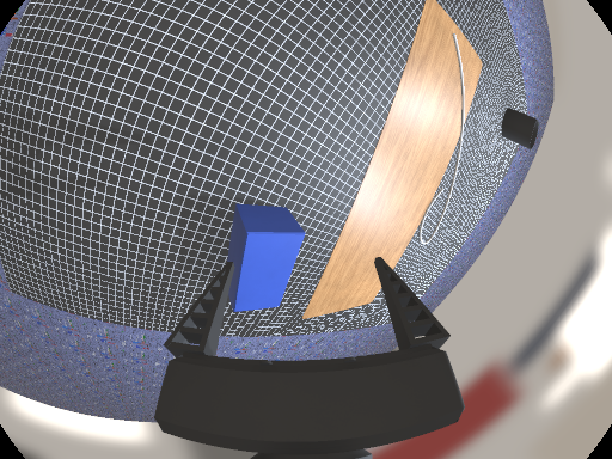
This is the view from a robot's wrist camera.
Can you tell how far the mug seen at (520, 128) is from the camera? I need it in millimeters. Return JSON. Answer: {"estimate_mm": 344}
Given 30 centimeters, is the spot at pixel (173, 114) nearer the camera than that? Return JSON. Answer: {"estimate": true}
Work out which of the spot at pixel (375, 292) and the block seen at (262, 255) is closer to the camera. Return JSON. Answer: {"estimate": "block seen at (262, 255)"}
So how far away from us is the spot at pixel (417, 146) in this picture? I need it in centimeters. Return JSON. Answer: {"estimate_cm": 30.2}
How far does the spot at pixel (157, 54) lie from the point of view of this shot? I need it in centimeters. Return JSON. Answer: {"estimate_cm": 11.8}
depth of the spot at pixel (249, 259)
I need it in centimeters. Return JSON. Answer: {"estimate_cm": 21.2}
